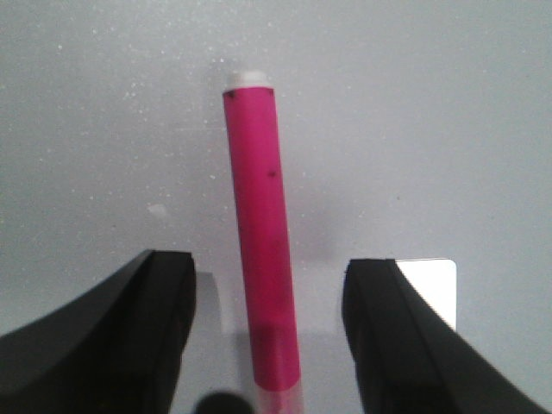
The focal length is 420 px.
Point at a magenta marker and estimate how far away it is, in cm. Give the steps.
Pixel: (250, 103)
Edge pixels: (240, 246), (287, 241)
Apparent size = sqrt((287 - 240)**2 + (246 - 241)**2) = 47 px
True size ~ 1.5 cm
Depth = focal length * true size / apparent size = 420 * 1.5 / 47 = 13.4 cm
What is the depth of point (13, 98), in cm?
13.1
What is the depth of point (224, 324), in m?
0.143
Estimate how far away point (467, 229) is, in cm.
14.7
